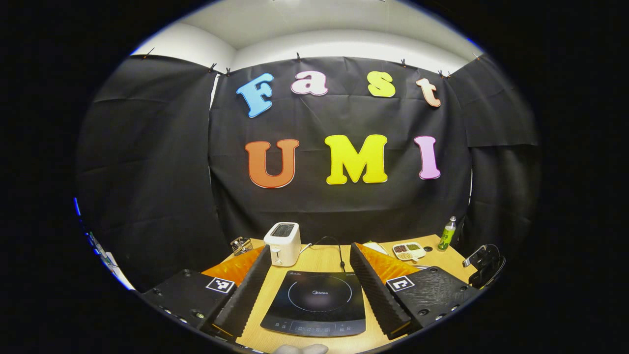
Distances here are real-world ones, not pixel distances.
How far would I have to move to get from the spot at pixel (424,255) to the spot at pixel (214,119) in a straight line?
149.1 cm

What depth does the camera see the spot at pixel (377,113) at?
77.1 cm

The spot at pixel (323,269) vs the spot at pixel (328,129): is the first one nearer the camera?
yes

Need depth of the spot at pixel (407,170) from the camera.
76.9 cm

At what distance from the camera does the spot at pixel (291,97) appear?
79.8 cm

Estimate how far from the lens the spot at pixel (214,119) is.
82.8 cm

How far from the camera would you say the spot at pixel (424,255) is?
50.9 cm

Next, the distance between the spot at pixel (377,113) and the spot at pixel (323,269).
93.1 cm

